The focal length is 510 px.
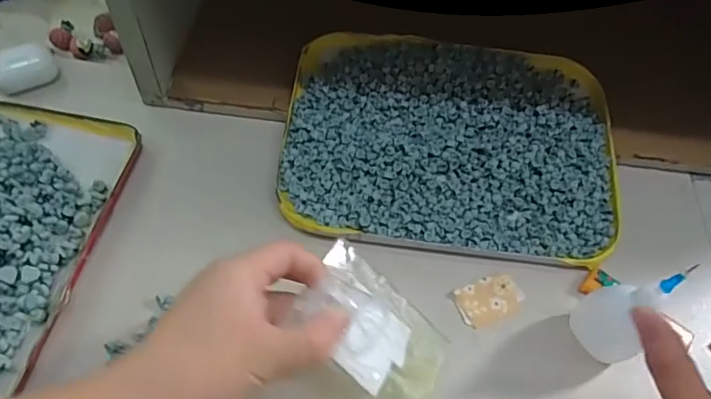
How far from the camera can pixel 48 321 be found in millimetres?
335

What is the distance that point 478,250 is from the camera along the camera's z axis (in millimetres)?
390

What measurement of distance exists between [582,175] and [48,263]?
1.343ft

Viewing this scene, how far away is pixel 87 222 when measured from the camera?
0.38 meters

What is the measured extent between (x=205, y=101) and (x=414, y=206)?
0.20 m

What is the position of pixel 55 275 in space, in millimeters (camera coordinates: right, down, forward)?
(-208, 52, 354)

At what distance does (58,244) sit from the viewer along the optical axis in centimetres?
36.5

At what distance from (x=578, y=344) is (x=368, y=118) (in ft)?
0.79

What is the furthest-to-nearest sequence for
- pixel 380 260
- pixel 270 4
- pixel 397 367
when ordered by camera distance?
pixel 270 4 → pixel 380 260 → pixel 397 367

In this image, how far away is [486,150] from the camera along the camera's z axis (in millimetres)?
424

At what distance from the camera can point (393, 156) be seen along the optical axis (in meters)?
0.41

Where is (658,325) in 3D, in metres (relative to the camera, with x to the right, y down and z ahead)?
(0.147, 0.061, 0.248)

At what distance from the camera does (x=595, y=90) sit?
18.66 inches

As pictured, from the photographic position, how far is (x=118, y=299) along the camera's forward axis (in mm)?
356

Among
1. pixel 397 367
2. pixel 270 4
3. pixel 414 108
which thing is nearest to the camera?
pixel 397 367

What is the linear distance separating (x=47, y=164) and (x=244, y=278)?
24.8 centimetres

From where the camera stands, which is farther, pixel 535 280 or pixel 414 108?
pixel 414 108

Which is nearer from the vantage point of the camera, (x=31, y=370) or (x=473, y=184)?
(x=31, y=370)

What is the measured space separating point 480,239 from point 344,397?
0.510 feet

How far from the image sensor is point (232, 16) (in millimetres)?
556

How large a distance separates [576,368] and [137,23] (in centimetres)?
40.5

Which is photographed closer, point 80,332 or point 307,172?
point 80,332

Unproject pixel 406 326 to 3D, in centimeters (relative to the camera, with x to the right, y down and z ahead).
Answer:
(3.2, 8.0, 32.3)
